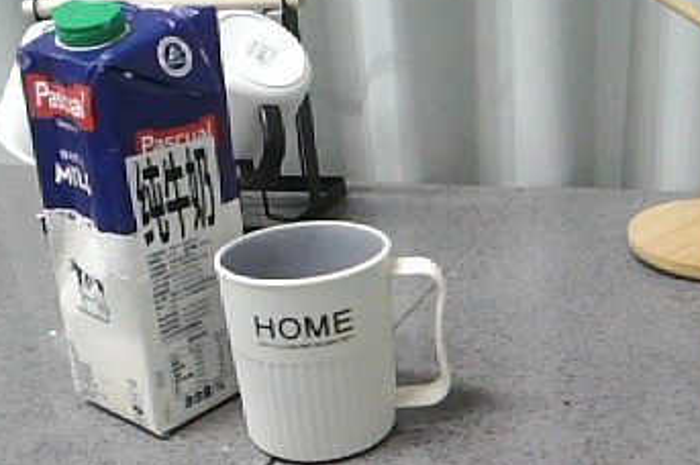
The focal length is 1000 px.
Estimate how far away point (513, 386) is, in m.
0.54
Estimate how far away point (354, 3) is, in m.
0.85
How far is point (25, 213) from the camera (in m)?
0.89
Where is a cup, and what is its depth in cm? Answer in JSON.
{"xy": [305, 284], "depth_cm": 43.6}
